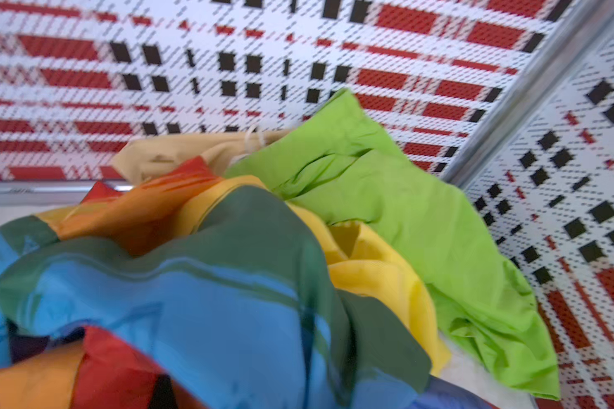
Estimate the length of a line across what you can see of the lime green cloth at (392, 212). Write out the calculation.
Actual size: about 40.2 cm
Edges: (288, 134), (545, 326)
Size in pixels = sqrt((545 - 288)^2 + (326 - 134)^2) = 321 px
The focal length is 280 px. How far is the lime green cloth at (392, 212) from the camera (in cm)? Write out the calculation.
Depth = focal length * actual size / size in pixels = 280 * 40.2 / 321 = 35.1 cm
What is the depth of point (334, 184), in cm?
35.2
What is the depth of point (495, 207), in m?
0.46
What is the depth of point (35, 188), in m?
0.40
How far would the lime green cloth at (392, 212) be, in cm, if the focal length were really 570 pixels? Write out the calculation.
Depth = focal length * actual size / size in pixels = 570 * 40.2 / 321 = 71.4 cm
